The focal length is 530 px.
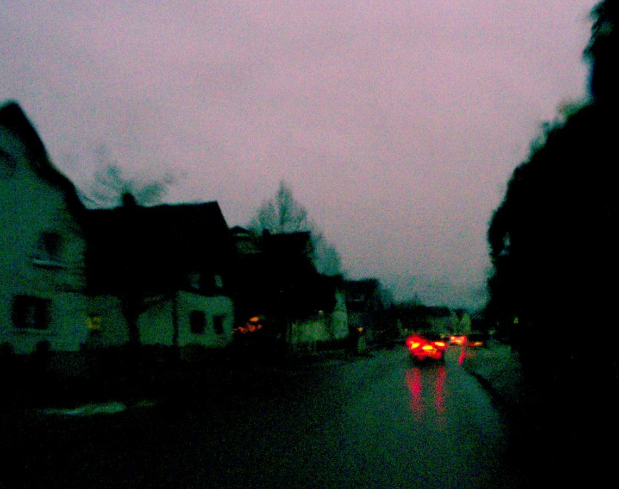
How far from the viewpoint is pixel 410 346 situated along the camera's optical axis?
25717mm

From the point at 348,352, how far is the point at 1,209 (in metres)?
28.2

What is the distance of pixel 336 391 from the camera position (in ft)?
46.6

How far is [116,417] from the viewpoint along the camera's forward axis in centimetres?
1084

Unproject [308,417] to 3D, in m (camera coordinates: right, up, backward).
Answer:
(0.01, -3.13, -9.50)

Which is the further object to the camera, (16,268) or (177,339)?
(177,339)

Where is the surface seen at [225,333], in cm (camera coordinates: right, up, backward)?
(-572, -627, -3829)

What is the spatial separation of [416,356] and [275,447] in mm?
19809

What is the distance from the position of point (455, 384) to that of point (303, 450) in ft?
30.3

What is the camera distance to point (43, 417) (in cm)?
1129

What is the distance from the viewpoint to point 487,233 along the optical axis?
1847 centimetres

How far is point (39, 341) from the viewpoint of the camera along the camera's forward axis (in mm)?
21151

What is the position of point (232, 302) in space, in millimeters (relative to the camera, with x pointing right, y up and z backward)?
(-5369, -4328, -39819)

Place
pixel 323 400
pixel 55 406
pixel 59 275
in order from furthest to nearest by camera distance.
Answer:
1. pixel 59 275
2. pixel 55 406
3. pixel 323 400

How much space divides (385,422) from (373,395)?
392 centimetres

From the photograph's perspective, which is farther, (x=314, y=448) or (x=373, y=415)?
(x=373, y=415)

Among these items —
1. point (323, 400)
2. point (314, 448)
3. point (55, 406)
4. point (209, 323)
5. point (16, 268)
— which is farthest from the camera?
point (209, 323)

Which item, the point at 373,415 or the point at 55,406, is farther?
the point at 55,406

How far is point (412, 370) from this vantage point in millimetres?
25345

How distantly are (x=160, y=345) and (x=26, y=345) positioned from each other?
30.2ft

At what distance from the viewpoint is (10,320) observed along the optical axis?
827 inches

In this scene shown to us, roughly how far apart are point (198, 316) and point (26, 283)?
562 inches

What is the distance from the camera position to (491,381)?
556 inches
